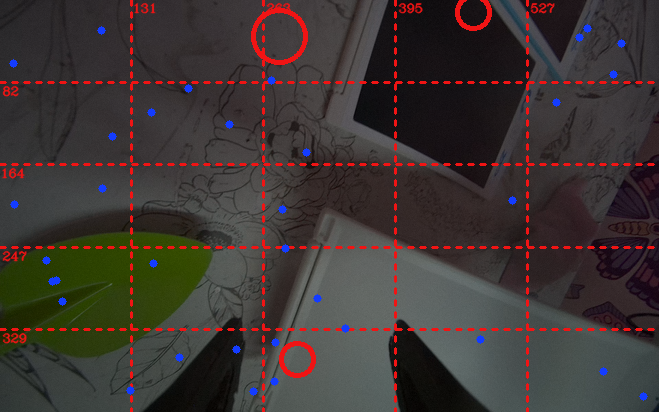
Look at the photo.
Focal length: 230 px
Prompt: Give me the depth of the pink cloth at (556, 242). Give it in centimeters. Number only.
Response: 31.7

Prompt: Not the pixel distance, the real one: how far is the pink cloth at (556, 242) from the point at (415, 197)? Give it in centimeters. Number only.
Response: 25.0

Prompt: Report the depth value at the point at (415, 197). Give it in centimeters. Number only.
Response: 23.4

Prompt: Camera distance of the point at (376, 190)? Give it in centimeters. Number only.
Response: 21.0

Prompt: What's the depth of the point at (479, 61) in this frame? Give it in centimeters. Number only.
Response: 22.1

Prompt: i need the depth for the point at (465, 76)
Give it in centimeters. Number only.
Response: 21.8

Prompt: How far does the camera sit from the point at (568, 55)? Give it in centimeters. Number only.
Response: 28.5

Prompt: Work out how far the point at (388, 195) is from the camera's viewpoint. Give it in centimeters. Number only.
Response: 21.9

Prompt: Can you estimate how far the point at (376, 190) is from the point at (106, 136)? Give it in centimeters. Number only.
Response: 18.8

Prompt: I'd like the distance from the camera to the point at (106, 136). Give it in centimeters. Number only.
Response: 12.4

